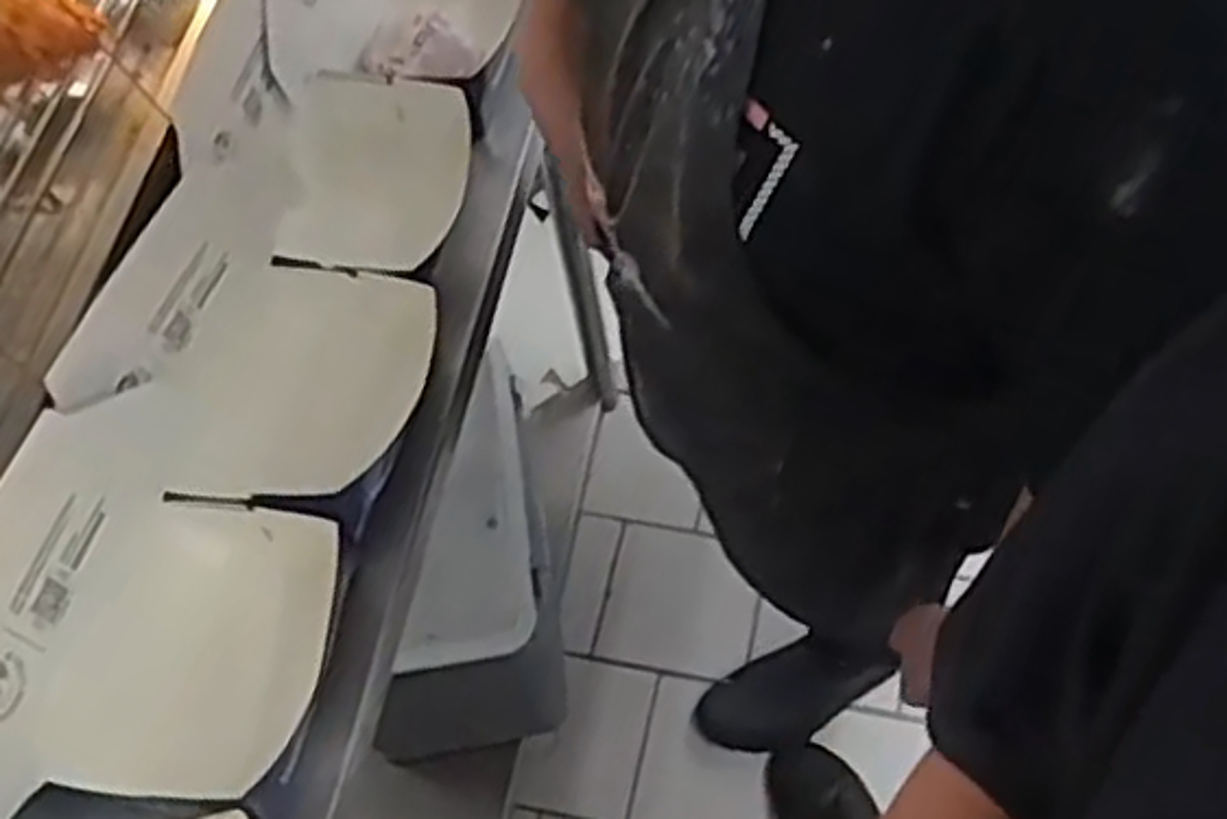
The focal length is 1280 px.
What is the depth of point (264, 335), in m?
0.739
